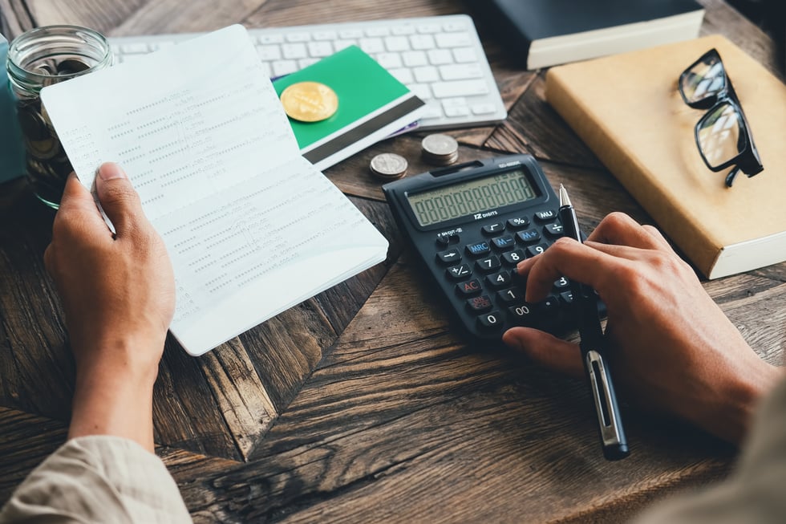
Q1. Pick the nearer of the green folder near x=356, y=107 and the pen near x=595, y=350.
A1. The pen

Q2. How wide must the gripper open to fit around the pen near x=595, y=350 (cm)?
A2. 1.1 cm

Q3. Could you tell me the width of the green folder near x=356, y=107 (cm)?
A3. 7.4 cm

